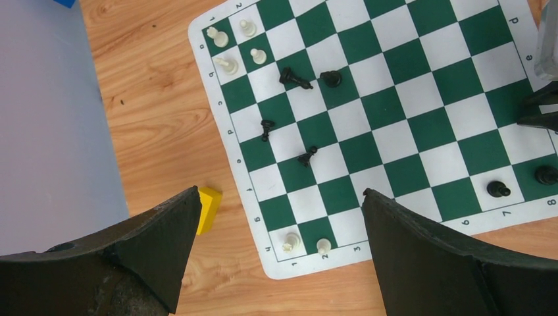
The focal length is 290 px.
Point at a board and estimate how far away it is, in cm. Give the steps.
Pixel: (395, 131)
Opposite edges: (225, 147), (534, 75)
Size in pixels = √((534 − 225)² + (147 − 75)²) = 317 px
Physical size ≈ 32.2 cm
Distance from the camera = focal length × physical size / size in pixels = 290 × 32.2 / 317 = 29.5 cm
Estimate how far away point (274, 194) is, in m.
0.33
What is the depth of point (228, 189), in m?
0.35
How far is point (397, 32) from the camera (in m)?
0.29
